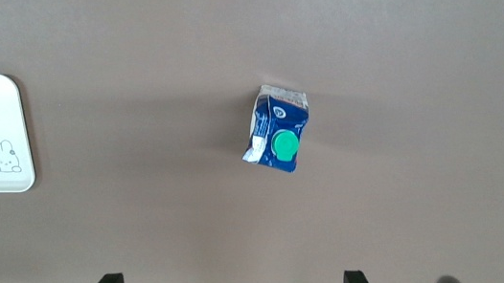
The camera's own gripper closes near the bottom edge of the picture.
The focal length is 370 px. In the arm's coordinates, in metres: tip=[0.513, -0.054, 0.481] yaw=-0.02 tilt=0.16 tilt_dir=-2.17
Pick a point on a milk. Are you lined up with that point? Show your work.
Milk: pixel (278, 130)
Where the gripper would land: (269, 132)
Gap right in the picture ≈ 0.011 m
Gap up in the picture ≈ 0.001 m
Picture right, in the arm's axes = (cos(yaw), sin(yaw)) = (cos(-0.02), sin(-0.02)) = (1.000, -0.020)
Picture up, in the arm's axes = (-sin(yaw), cos(yaw)) = (0.020, 1.000)
Move = gap right * picture right + gap up * picture up = 0.011 * (1.000, -0.020) + 0.001 * (0.020, 1.000) = (0.011, 0.001) m
Target = tip + move = (0.513, -0.054) + (0.011, 0.001) = (0.524, -0.053) m
Length of the move = sqrt(0.011^2 + 0.001^2) = 0.011 m
Lined up (within 0.02 m)? 0.011 < 0.02, so yes
